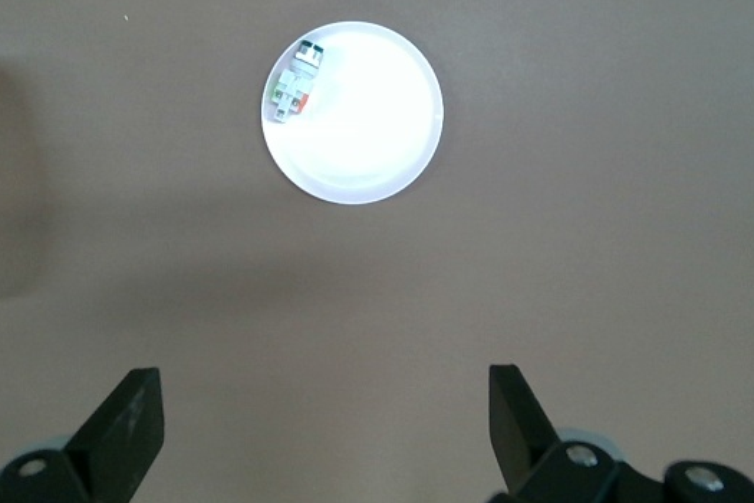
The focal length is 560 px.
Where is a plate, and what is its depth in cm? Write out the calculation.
Pixel: (364, 135)
Edges: (262, 112), (443, 112)
Apparent size = 443 - 262 = 181 px
True size: about 18.4 cm
Depth = focal length * true size / apparent size = 560 * 18.4 / 181 = 56.9 cm
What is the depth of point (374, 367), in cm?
60.9
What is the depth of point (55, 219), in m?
0.588
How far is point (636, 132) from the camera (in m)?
0.584
